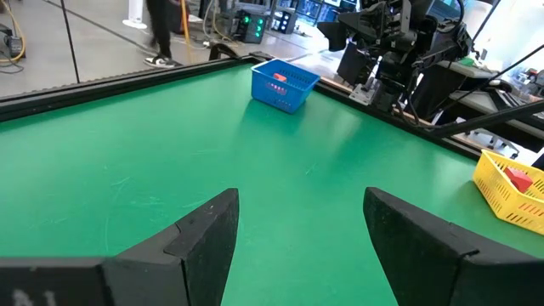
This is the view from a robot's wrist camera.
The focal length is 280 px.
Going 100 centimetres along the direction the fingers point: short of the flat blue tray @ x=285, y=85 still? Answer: no
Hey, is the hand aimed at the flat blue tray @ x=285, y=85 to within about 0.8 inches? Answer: yes
